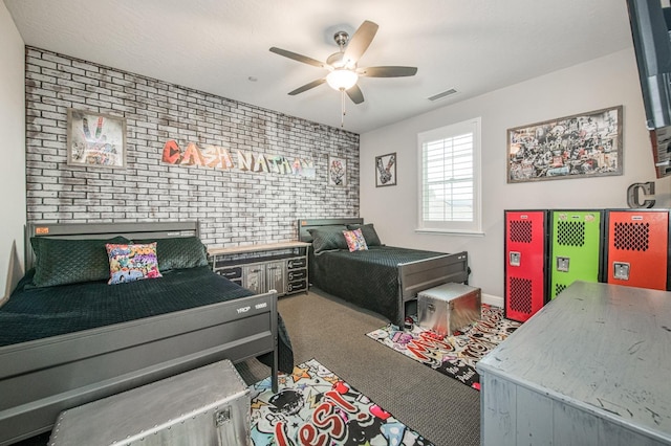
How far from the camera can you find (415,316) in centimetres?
320

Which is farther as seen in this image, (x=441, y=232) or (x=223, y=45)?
(x=441, y=232)

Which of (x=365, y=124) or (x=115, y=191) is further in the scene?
(x=365, y=124)

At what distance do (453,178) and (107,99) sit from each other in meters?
4.21

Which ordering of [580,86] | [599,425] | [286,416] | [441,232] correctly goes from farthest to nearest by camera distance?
[441,232], [580,86], [286,416], [599,425]

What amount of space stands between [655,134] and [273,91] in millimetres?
3435

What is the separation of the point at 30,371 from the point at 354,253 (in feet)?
10.1

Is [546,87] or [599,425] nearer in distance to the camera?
[599,425]

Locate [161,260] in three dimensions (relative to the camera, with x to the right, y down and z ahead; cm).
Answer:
(-168, 36, 277)

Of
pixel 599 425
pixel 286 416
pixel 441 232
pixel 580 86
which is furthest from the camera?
pixel 441 232

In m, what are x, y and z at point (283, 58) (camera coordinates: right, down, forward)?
(-0.51, -1.61, 2.79)

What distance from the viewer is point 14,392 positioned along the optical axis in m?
1.19

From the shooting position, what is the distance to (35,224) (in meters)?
2.62

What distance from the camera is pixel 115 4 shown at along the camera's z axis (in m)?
2.09

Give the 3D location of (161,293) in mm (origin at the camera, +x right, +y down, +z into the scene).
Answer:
(-1241, 506, 2047)

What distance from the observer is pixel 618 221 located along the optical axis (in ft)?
7.98

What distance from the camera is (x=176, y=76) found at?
3.19 meters

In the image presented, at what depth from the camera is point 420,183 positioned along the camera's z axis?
14.4 ft

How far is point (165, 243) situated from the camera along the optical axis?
2.91 metres

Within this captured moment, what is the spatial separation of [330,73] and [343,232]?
93.0 inches

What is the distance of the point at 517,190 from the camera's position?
11.2 ft

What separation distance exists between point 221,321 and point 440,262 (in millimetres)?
2539

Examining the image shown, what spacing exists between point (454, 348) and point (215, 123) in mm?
3730
